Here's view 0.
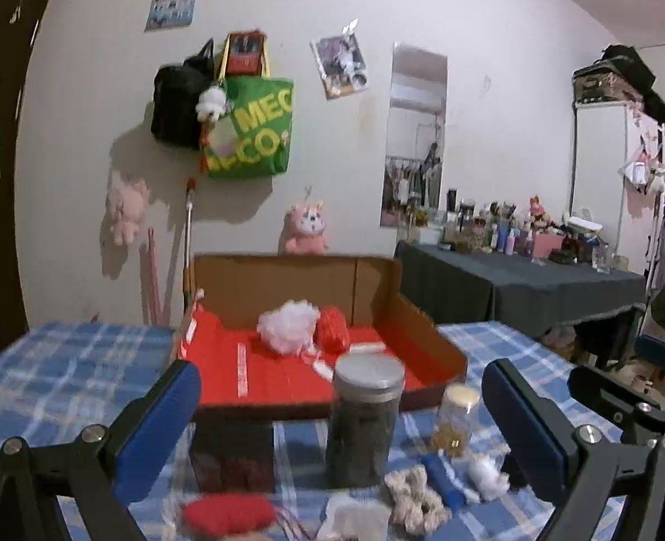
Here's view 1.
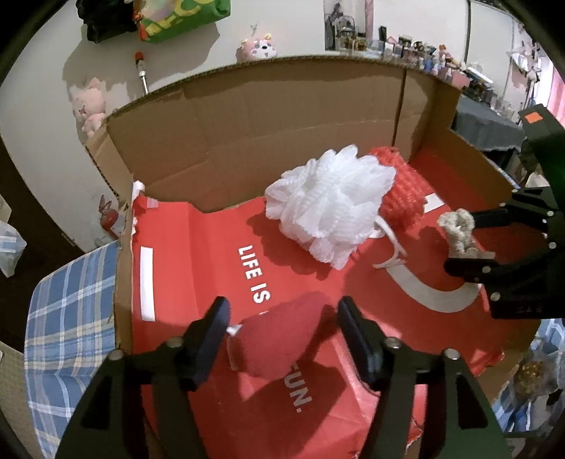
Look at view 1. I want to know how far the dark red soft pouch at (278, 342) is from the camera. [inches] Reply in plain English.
Somewhere near 5.4 in.
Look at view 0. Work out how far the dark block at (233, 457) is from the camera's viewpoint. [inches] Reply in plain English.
9.1 in.
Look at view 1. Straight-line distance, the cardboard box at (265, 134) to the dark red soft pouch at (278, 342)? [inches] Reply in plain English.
6.6 in
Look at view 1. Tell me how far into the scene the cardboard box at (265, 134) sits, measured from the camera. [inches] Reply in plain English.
Depth: 6.8 in.
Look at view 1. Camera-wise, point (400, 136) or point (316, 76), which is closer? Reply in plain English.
That's point (316, 76).
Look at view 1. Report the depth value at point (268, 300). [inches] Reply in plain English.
Roughly 6.4 in from the viewpoint.
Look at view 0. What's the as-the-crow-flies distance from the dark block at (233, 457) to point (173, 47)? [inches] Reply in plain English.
About 59.2 in.
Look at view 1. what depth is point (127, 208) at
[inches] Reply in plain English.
5.3 in.
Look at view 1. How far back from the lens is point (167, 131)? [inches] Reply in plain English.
5.3 in.
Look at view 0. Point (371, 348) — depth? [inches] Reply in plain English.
Roughly 22.4 in from the viewpoint.
